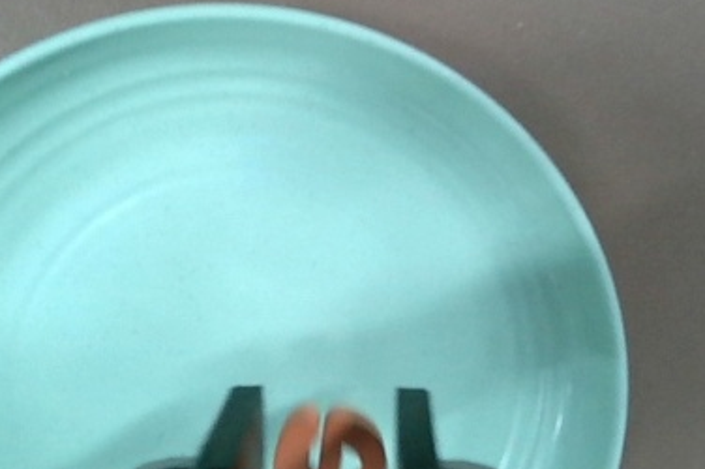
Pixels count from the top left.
Q1. Relative to my fingertips, how far to the side is the plate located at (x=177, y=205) in m?
A1. left: 0.040

Q2. How far ahead of your fingertips is the plate, counting only the way the gripper faces in m? Number only.
A2. 0.025

Q3. Based on the wrist camera image, which vertical direction must the end effector shift to point directly at the plate?
A3. up

